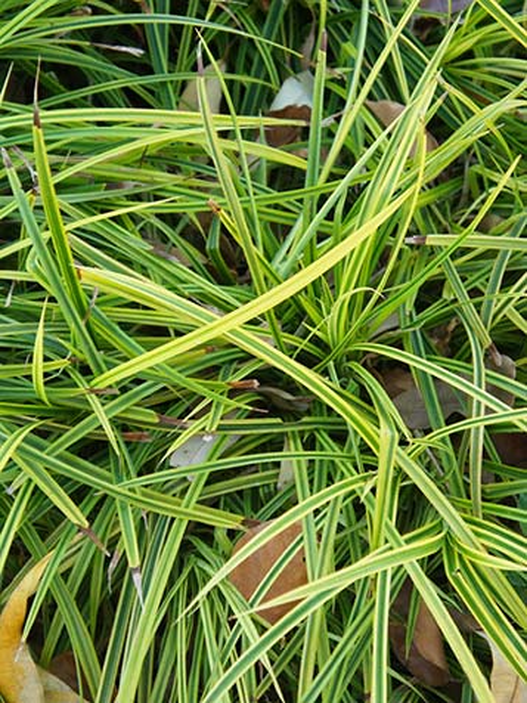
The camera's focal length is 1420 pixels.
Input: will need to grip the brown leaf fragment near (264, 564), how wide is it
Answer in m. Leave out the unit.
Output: 0.036
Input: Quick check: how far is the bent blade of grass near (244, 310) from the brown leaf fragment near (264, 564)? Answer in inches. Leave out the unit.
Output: 5.7
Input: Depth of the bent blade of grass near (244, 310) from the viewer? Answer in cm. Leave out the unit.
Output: 64.4
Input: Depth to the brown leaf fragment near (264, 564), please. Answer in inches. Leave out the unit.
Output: 28.2
